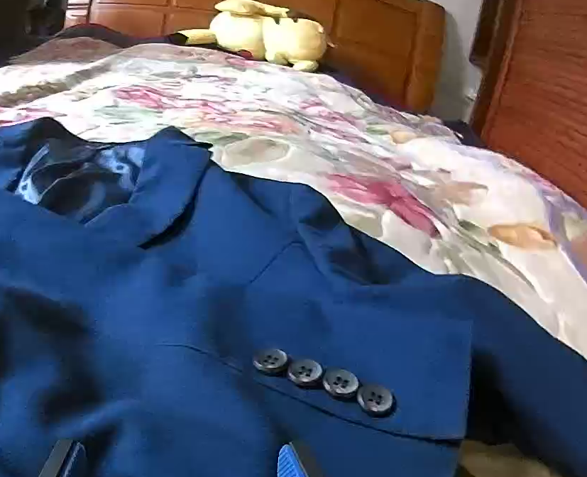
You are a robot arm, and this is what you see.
Point (212, 6) — depth?
1.53 m

Estimate the real-world distance between point (375, 100) and point (478, 206).
1.10 m

Could you figure out which of point (341, 449) and point (459, 57) is farther away?
Point (459, 57)

Tell me whether point (235, 52) is closer to the camera than point (409, 152).
No

